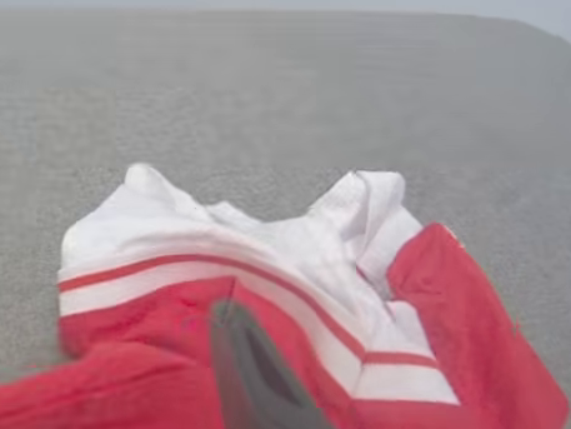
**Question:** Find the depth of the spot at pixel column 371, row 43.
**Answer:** 51 cm

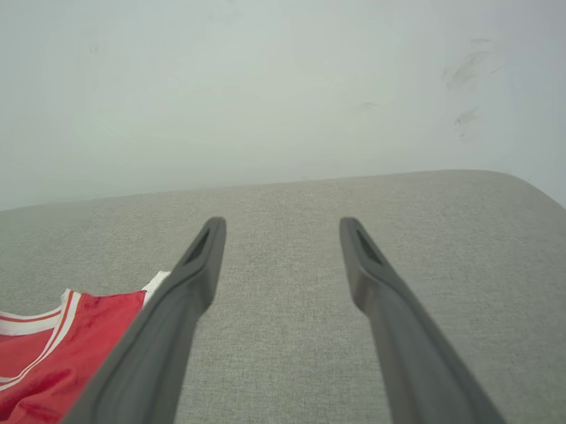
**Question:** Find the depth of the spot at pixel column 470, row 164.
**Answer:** 65 cm

